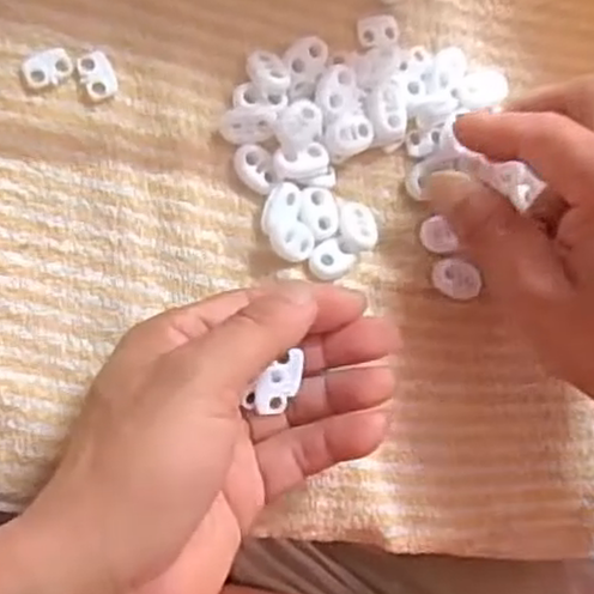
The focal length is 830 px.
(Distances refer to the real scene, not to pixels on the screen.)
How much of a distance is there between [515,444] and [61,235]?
8.43 inches

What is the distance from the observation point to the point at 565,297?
11.87 inches

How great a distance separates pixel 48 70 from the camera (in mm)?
309

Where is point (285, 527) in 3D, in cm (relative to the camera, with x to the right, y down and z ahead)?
(-0.5, 9.3, 33.3)

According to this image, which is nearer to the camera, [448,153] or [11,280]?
[11,280]

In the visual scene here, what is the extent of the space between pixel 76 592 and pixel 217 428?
0.062 metres

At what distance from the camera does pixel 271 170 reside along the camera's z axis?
335 mm

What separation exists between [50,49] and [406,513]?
0.234 metres

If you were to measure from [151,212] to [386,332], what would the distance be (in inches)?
4.25

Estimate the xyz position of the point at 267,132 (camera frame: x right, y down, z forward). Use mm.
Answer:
(-13, -65, 335)

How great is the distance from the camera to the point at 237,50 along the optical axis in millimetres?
343

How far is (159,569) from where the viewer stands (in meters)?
0.241

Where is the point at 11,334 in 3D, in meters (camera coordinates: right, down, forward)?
(-0.107, 0.014, 0.300)

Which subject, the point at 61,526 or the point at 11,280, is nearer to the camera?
the point at 61,526

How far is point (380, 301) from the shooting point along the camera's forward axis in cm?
35.1

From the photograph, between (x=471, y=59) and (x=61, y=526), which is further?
(x=471, y=59)

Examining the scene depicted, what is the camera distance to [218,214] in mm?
332

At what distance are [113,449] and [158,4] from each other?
189 mm

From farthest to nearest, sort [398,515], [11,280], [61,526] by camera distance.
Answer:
[398,515] > [11,280] > [61,526]

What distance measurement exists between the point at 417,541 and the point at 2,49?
25.8 centimetres

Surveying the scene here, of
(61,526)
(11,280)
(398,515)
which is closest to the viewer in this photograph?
(61,526)

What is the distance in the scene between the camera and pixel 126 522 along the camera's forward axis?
0.746ft

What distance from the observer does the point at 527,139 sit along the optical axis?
315 millimetres
